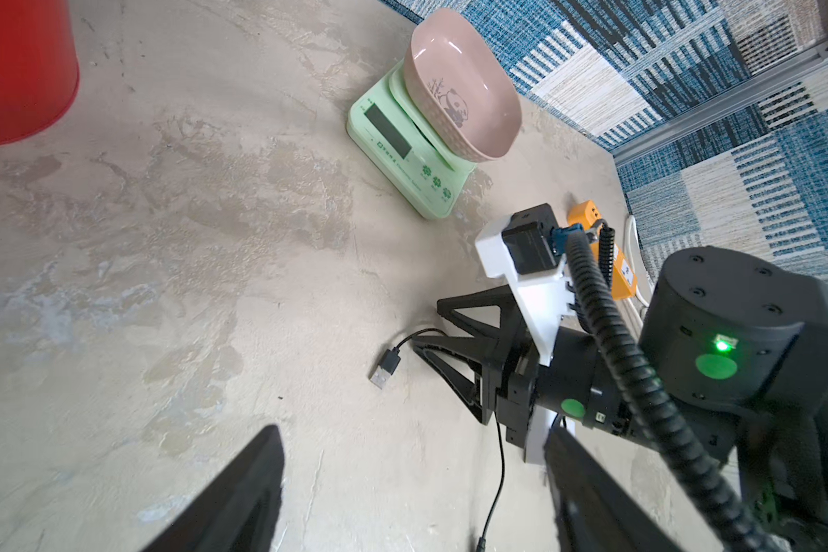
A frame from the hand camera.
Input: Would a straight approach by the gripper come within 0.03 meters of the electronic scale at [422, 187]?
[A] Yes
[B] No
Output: A
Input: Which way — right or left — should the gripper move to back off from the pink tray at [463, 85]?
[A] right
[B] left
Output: B
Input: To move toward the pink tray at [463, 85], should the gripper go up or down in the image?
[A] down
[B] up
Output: B
